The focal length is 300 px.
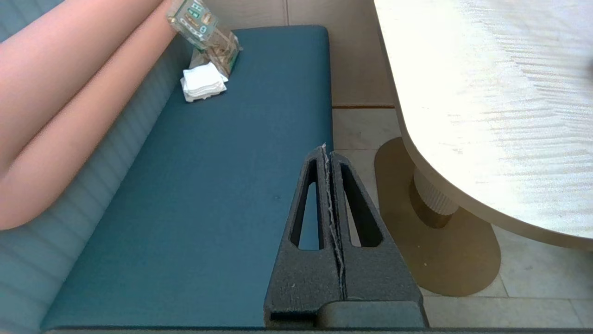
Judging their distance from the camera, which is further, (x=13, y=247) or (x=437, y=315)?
(x=437, y=315)

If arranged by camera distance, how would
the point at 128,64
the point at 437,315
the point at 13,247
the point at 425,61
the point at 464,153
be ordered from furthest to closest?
the point at 437,315 > the point at 128,64 > the point at 13,247 > the point at 425,61 > the point at 464,153

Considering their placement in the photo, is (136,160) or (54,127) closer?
(54,127)

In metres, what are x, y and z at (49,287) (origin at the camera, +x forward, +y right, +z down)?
(0.623, -0.518, 0.243)

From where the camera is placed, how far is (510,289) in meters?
0.989

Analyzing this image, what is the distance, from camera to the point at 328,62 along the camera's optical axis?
3.932ft

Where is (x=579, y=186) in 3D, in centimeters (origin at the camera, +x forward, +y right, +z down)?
(29.7, 28.1, 1.5)

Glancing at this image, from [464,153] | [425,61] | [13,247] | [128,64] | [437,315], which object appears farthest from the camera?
[437,315]

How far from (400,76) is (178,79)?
92.3 centimetres

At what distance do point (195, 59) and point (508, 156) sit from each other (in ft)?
3.547

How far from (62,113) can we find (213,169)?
34.2 centimetres

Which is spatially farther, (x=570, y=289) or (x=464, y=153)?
(x=570, y=289)

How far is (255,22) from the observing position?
1.453 metres

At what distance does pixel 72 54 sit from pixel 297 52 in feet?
2.623

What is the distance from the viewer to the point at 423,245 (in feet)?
3.620

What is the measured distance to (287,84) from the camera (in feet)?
3.470

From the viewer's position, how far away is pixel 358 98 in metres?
1.717

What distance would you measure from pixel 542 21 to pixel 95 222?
3.468 feet

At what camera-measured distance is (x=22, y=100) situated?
50.3 centimetres

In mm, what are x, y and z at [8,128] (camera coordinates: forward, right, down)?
(483, -468, -70)

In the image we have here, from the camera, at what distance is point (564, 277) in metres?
1.004

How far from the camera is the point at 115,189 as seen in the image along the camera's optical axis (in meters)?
0.806
